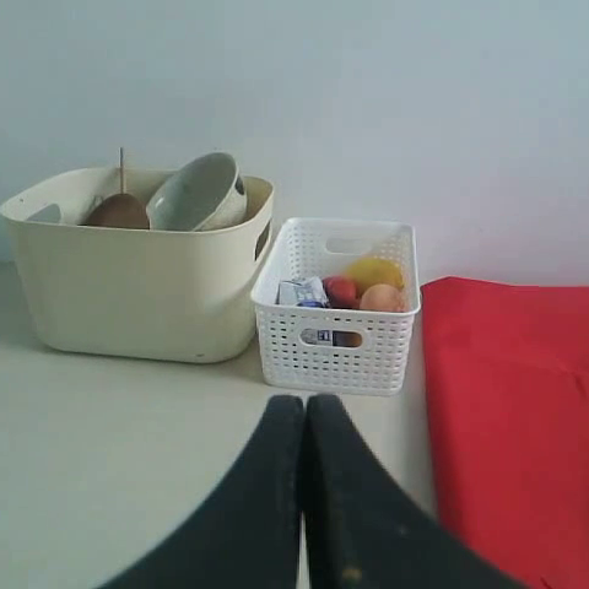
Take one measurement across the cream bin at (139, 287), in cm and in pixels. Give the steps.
True span: about 22.2 cm
Opposite edges: (14, 255), (256, 272)
Apparent span = sqrt((256 - 14)^2 + (272 - 255)^2) = 243 px
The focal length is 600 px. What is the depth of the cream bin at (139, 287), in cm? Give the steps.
Depth = focal length * true span / apparent span = 600 * 22.2 / 243 = 54.8 cm
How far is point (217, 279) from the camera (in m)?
0.535
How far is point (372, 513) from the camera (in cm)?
7.6
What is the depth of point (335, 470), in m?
0.087
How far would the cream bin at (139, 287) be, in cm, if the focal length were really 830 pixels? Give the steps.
Depth = focal length * true span / apparent span = 830 * 22.2 / 243 = 75.8 cm
